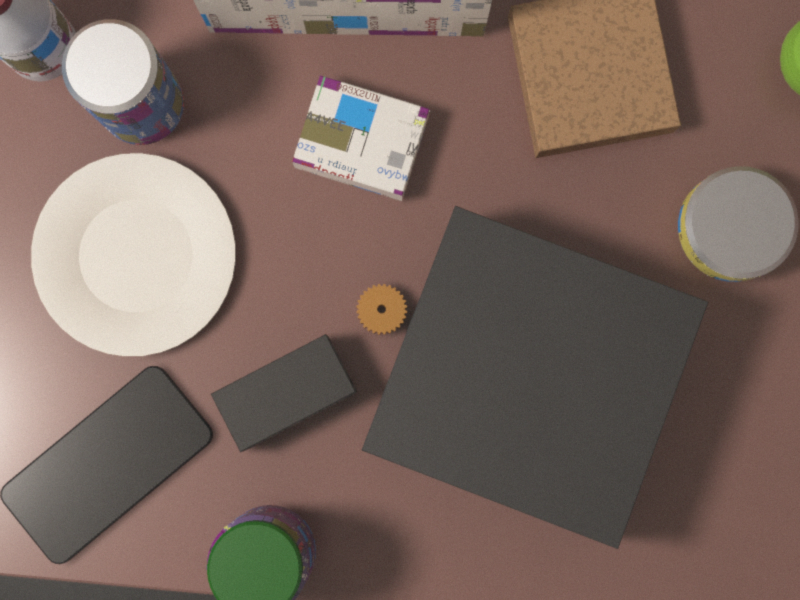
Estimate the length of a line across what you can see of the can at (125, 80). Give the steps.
True span ≈ 6.3 cm
Endpoints: (91, 114), (156, 50)
Span in pixels = √((156 − 91)² + (114 − 50)²) = 91 px
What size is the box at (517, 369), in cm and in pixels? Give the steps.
True span ≈ 19.1 cm
Endpoints: (408, 327), (662, 425)
Span in pixels = √((662 − 408)² + (425 − 327)²) = 272 px
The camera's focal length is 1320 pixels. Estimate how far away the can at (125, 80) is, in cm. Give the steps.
Depth = focal length × true span / span in pixels = 1320 × 6.3 / 91 = 91.4 cm
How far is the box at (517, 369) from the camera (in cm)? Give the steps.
Depth = focal length × true span / span in pixels = 1320 × 19.1 / 272 = 92.7 cm
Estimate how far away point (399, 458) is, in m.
0.928
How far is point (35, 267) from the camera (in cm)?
100.8
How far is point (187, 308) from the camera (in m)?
1.009
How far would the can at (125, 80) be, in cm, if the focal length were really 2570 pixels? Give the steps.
Depth = focal length × true span / span in pixels = 2570 × 6.3 / 91 = 177.9 cm
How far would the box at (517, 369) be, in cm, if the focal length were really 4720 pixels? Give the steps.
Depth = focal length × true span / span in pixels = 4720 × 19.1 / 272 = 331.4 cm
